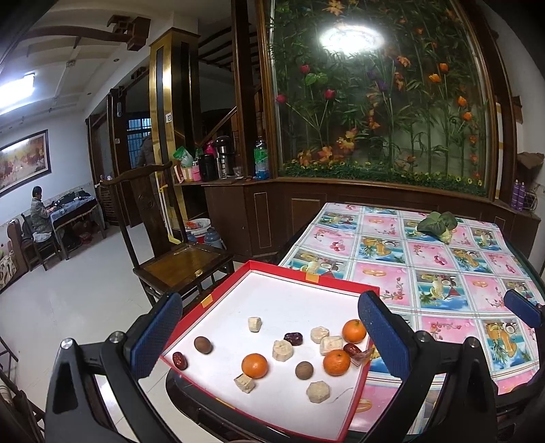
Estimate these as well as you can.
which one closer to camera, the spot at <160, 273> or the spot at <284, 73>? spot at <160, 273>
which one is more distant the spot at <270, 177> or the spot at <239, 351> spot at <270, 177>
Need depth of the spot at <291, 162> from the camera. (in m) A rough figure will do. 1.6
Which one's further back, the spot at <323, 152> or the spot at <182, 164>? spot at <182, 164>
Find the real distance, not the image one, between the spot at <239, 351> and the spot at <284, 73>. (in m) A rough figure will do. 1.8
